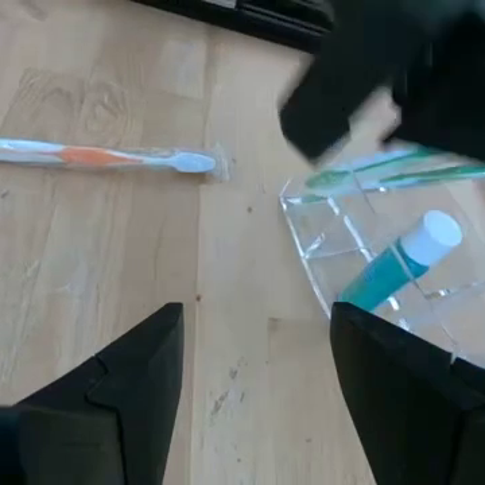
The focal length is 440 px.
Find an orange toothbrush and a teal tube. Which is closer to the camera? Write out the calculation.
Orange toothbrush: at (73, 154), depth ≈ 28.9 cm
Teal tube: at (395, 270), depth ≈ 23.6 cm
Comparison: 23.6 < 28.9
Closer to the camera: teal tube
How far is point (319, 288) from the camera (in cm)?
29.7
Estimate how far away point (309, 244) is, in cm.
31.5
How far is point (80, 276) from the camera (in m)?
0.251
